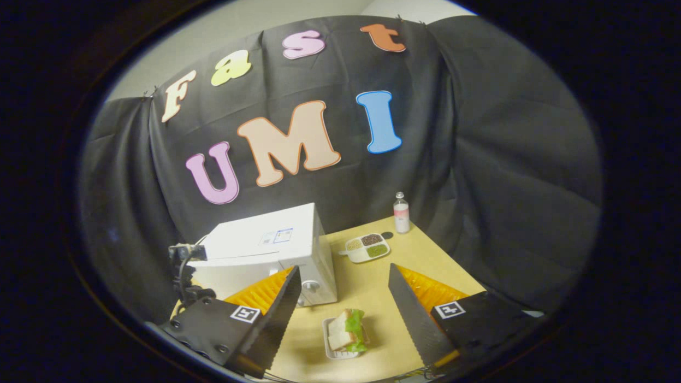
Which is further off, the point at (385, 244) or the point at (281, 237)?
point at (385, 244)
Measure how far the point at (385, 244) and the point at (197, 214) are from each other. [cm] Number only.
87.9
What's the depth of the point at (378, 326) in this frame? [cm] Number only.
28.9
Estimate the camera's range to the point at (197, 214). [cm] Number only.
64.9
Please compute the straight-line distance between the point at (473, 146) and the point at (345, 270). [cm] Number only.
76.9
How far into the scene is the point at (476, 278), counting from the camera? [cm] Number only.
65.3
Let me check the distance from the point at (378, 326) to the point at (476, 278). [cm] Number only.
80.6
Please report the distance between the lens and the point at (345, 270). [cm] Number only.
52.7
